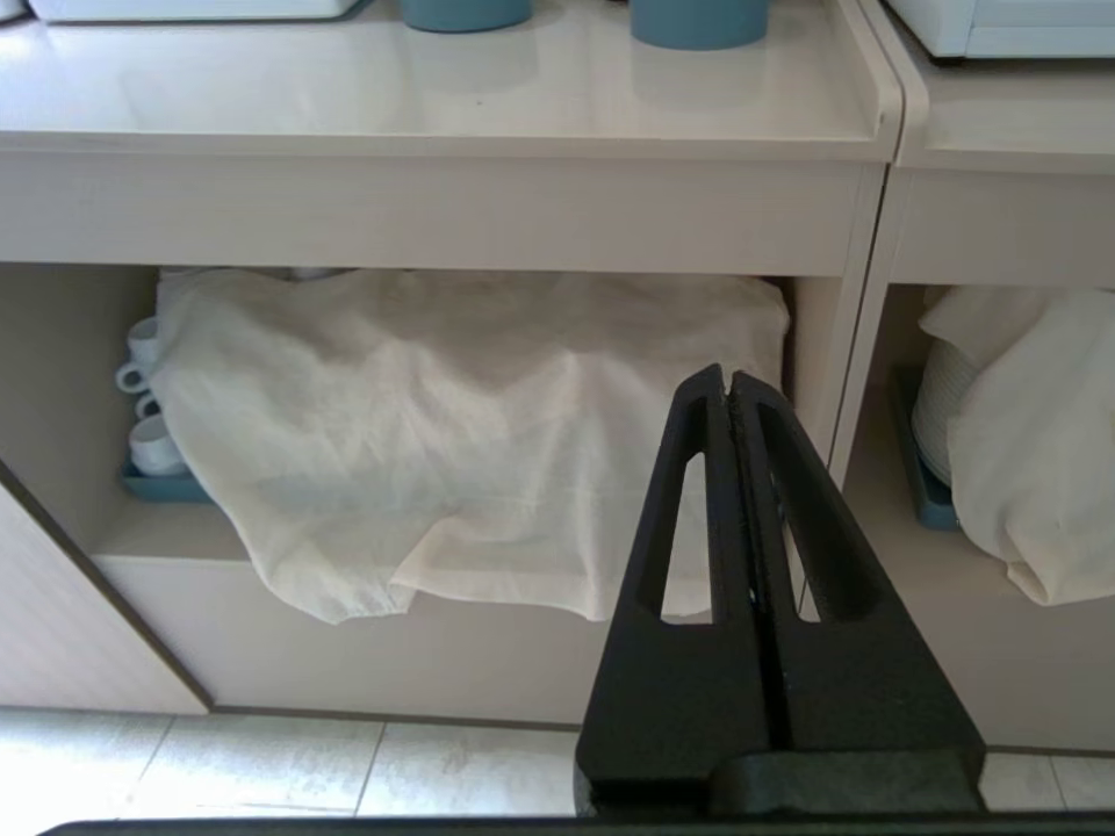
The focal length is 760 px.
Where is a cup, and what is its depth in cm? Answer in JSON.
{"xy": [157, 460], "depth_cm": 88.7}
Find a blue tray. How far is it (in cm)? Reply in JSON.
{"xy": [932, 491], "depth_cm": 88.0}
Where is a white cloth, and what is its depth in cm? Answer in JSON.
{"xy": [415, 413], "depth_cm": 80.5}
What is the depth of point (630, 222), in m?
0.534
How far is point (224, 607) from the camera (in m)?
0.917
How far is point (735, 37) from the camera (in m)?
0.618
